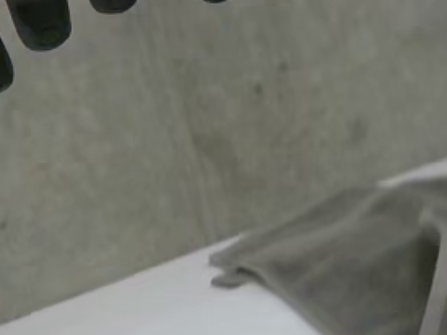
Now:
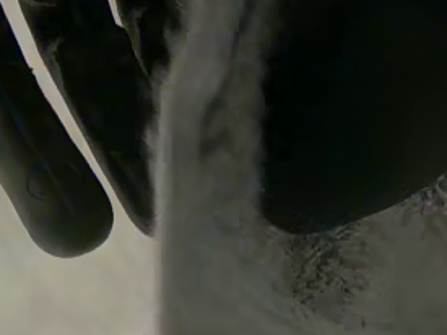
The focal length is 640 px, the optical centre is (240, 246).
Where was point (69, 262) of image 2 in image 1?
[37, 183]
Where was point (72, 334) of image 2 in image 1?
[41, 255]
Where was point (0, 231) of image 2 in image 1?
out of view
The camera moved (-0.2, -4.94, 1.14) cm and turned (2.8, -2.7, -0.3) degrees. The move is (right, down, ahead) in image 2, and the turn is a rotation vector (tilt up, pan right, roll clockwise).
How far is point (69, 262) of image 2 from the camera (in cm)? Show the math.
Match in image 1: (37, 183)
Lens distortion: small
Without the rotation = (37, 183) rotated by (-2.8, 2.7, 0.3) degrees = (71, 214)
Parallax in y = 214 - 262 = -48 px
Pixels from centre = 214 - 246 = -32 px
Depth = (focal length × move down - pixels from centre × move ahead) / parallax = (640 × (-4.94) - (-32) × 1.14) / (-48) = (-3161.6 - (-36.48)) / (-48) = -3125.12 / (-48) = 65.1 cm
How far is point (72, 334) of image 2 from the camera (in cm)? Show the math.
Match in image 1: (41, 255)
Lens distortion: small
Without the rotation = (41, 255) rotated by (-2.8, 2.7, 0.3) degrees = (73, 285)
Parallax in y = 285 - 334 = -49 px
Pixels from centre = 285 - 246 = 39 px
Depth = (focal length × move down - pixels from centre × move ahead) / parallax = (640 × (-4.94) - 39 × 1.14) / (-49) = (-3161.6 - 44.46) / (-49) = -3206.06 / (-49) = 65.4 cm
